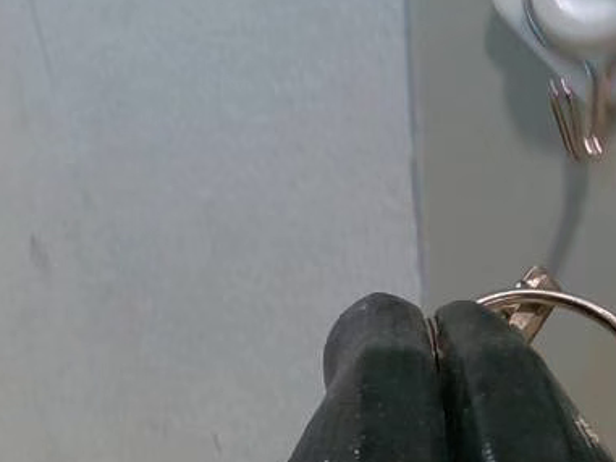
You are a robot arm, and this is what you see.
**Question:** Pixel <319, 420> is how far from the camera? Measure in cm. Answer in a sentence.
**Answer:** The camera sees pixel <319, 420> at a depth of 6.7 cm.

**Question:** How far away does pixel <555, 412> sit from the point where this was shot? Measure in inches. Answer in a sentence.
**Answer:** Relative to the camera, pixel <555, 412> sits at a depth of 2.5 in.

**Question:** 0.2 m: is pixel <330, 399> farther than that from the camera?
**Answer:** No.

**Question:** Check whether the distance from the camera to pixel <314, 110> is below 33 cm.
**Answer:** Yes.

